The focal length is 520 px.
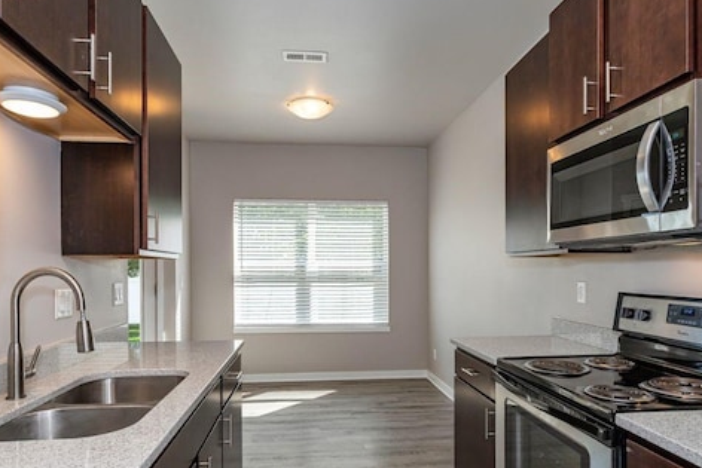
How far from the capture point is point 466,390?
2626mm

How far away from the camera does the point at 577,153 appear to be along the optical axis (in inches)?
80.3

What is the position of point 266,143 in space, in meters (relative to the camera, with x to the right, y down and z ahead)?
(-0.91, -0.98, 5.67)

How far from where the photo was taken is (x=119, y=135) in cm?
199

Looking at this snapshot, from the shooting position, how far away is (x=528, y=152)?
2.63 metres

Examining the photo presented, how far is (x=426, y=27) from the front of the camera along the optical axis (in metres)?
3.01

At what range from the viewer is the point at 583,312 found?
8.95 feet

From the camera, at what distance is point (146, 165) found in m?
2.12

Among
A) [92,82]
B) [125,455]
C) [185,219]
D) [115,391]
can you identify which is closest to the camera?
[125,455]

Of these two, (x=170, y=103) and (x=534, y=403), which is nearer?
(x=534, y=403)

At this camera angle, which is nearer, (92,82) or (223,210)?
(92,82)

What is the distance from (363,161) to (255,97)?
6.28 feet

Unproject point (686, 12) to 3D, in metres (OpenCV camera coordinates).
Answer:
(0.95, -0.62, 1.49)

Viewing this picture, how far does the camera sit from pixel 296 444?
361cm

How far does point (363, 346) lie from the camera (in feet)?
18.9

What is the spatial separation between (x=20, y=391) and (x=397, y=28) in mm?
2541

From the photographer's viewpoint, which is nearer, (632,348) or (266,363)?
(632,348)

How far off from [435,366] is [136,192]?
13.6 feet

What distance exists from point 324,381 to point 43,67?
472 cm

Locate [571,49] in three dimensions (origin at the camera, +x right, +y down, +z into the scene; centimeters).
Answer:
(88, -73, 210)

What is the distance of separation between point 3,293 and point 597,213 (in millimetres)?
2115

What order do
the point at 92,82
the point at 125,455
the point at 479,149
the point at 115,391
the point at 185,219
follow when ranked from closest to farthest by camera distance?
1. the point at 125,455
2. the point at 92,82
3. the point at 115,391
4. the point at 479,149
5. the point at 185,219

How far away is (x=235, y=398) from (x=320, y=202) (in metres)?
3.42
